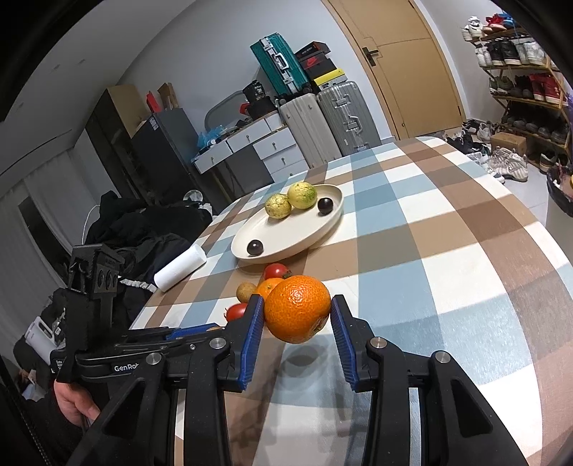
The red tomato at column 273, row 271 is at a depth of 236 mm.
The orange at column 297, row 308 is at a depth of 113 mm.
The plate is at a depth of 339 mm.
The orange at column 297, row 308 measures 40 mm across.
